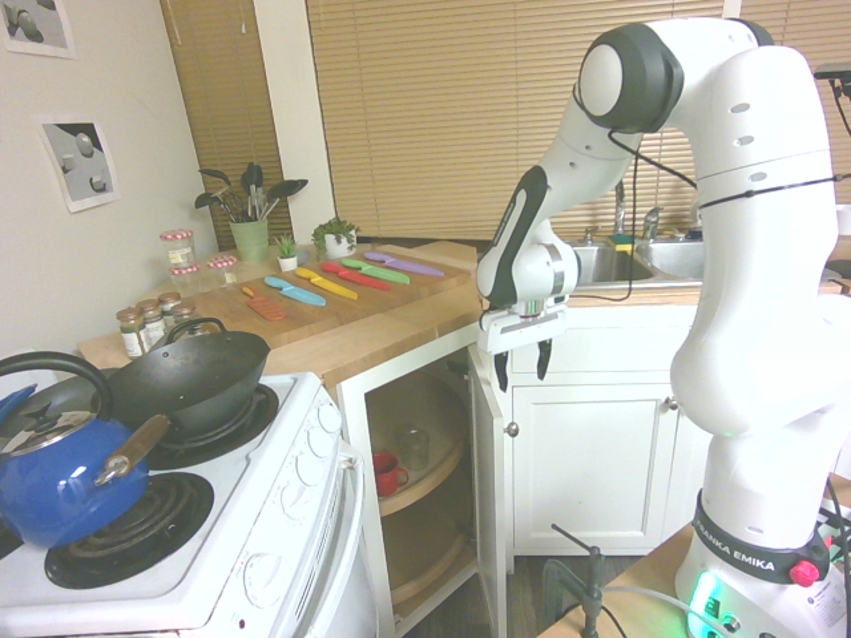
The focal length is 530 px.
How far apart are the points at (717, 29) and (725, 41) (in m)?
0.015
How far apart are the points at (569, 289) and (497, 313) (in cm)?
16.0
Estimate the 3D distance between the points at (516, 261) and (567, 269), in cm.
10.2
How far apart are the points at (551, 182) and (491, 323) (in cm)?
33.1
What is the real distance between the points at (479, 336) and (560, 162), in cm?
40.0
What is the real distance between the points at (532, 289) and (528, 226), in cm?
12.9
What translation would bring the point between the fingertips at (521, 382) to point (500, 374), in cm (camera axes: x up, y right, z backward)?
2.0, -4.9, 3.2
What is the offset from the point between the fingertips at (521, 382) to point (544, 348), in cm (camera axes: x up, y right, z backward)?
7.1, 4.3, 2.0
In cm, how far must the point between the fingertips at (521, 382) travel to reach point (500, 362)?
8.7
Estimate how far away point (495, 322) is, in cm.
99.5
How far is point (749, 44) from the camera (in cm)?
54.2
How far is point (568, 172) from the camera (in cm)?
71.8
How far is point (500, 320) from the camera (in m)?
0.999
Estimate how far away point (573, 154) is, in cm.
70.4
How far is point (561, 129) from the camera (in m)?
0.706
